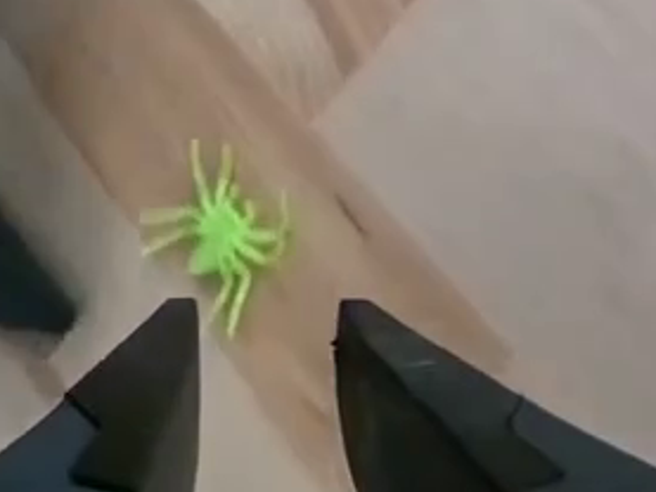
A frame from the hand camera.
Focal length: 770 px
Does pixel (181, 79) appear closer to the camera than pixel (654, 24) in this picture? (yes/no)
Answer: No.
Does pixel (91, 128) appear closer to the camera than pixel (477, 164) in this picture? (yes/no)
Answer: No.
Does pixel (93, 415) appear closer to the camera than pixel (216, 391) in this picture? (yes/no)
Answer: Yes.
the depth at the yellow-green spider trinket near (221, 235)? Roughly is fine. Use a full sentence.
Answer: From where the picture was taken, the yellow-green spider trinket near (221, 235) is about 0.14 m away.
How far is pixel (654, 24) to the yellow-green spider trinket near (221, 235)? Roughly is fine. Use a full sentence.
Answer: A string stretched from pixel (654, 24) to the yellow-green spider trinket near (221, 235) would measure 0.08 m.
